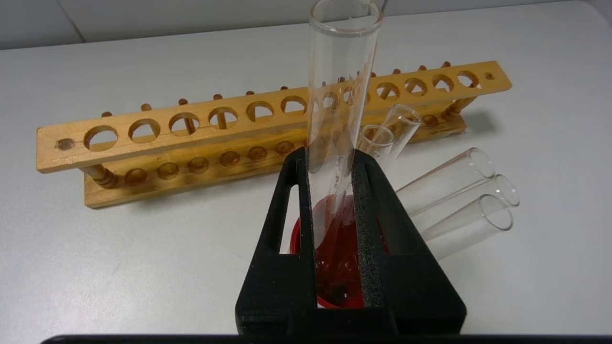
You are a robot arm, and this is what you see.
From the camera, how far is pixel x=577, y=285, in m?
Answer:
Maybe 0.306 m.
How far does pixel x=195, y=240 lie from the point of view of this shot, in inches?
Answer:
Around 11.2 in.
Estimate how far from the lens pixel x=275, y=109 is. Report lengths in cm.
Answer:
Roughly 25.2 cm.
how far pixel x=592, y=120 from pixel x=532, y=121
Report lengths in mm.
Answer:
Roughly 92 mm in a straight line.
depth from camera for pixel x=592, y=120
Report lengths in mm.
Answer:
The depth is 412 mm.
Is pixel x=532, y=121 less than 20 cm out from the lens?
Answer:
no
